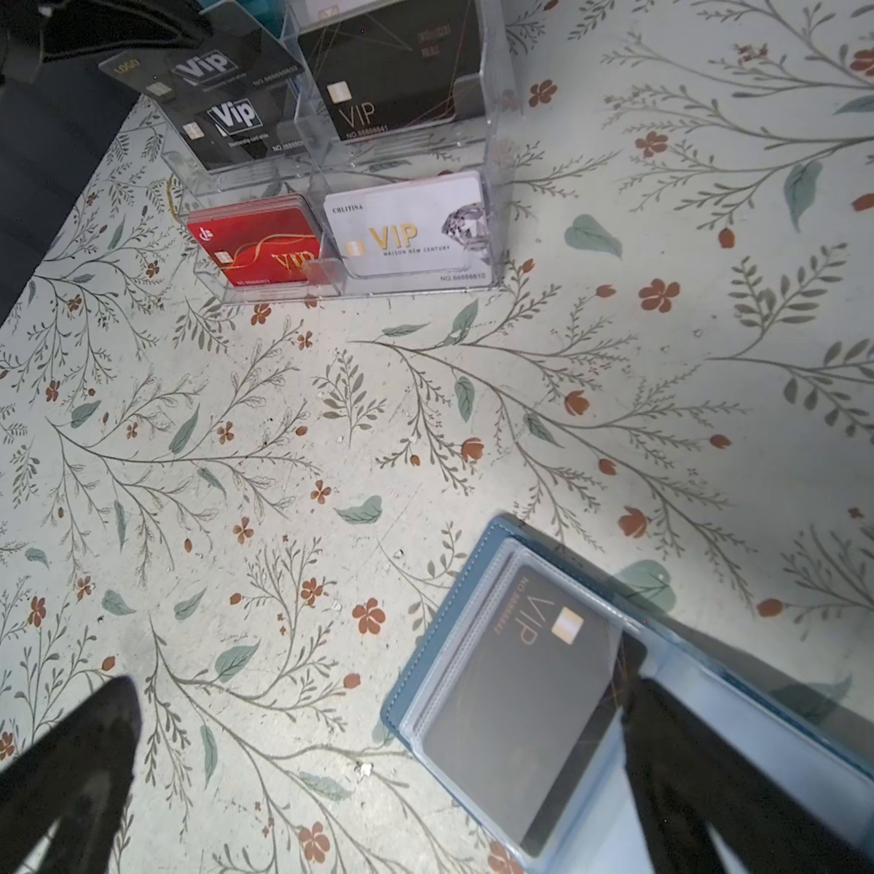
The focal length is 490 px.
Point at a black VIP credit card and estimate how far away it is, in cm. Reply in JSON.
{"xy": [391, 59], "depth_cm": 23.1}
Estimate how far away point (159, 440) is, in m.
0.341
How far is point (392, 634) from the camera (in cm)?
24.0
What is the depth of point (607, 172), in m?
0.258
